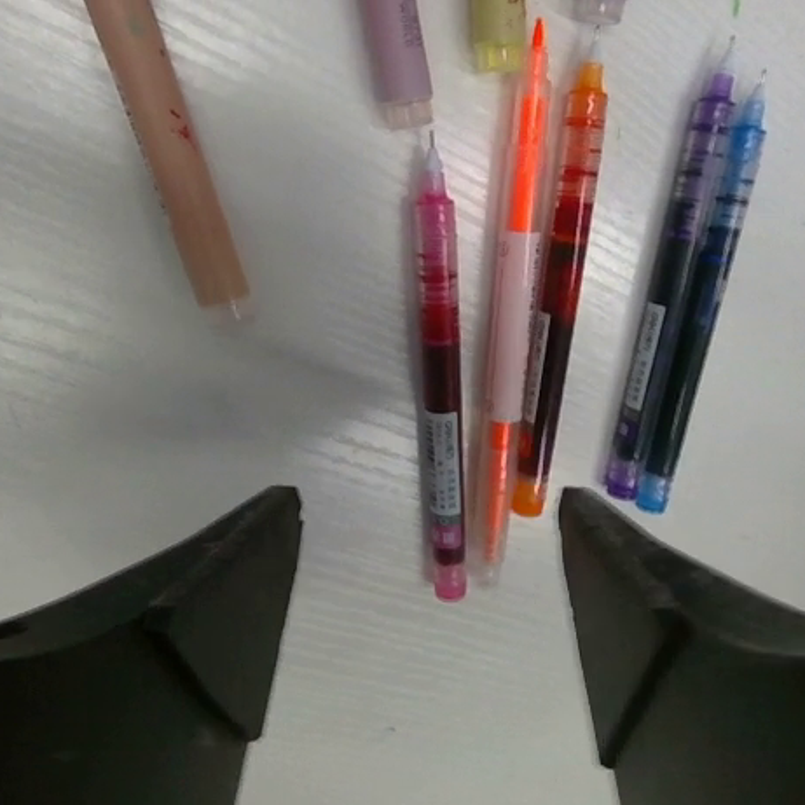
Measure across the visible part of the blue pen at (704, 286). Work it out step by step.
Real size ≈ 12.1 cm
Edges: (644, 509), (763, 74)
Size in the image = √((763 − 644)² + (509 − 74)²) = 451 px
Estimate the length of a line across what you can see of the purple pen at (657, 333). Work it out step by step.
Real size ≈ 12.0 cm
Edges: (618, 496), (726, 51)
Size in the image = √((726 − 618)² + (496 − 51)²) = 458 px
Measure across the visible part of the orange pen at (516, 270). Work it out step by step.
Real size ≈ 14.0 cm
Edges: (480, 576), (544, 44)
Size in the image = √((544 − 480)² + (576 − 44)²) = 536 px
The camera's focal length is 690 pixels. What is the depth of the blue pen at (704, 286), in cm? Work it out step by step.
Distance from the camera = focal length × real size ÷ size in the image = 690 × 12.1 ÷ 451 = 18.5 cm
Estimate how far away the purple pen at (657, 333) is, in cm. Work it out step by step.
Distance from the camera = focal length × real size ÷ size in the image = 690 × 12.0 ÷ 458 = 18.1 cm
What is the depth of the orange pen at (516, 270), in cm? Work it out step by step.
Distance from the camera = focal length × real size ÷ size in the image = 690 × 14.0 ÷ 536 = 18.0 cm
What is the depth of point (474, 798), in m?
0.240
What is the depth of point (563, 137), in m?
0.160
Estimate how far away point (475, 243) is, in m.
0.165
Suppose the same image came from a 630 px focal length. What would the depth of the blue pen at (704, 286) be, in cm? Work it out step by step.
Distance from the camera = focal length × real size ÷ size in the image = 630 × 12.1 ÷ 451 = 16.9 cm
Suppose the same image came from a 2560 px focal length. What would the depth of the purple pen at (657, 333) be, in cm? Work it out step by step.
Distance from the camera = focal length × real size ÷ size in the image = 2560 × 12.0 ÷ 458 = 67.1 cm
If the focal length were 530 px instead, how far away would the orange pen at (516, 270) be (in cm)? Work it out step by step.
Distance from the camera = focal length × real size ÷ size in the image = 530 × 14.0 ÷ 536 = 13.8 cm
